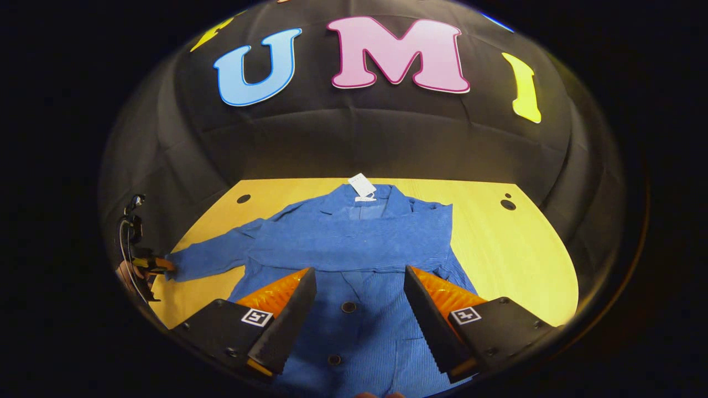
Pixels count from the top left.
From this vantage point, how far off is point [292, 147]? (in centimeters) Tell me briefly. Along the camera's viewing axis, point [292, 147] is 52.2cm out.
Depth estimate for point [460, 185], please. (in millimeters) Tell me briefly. Point [460, 185] appears at a camera distance of 502mm.
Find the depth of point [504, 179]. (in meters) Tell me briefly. Relative to the camera, point [504, 179] sits at a depth of 0.477m.
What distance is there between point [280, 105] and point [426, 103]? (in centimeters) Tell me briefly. The real-world distance between point [280, 105] and point [426, 103] is approximately 40.3cm.
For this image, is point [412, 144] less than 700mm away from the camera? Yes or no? yes
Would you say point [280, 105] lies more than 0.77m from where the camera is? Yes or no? no
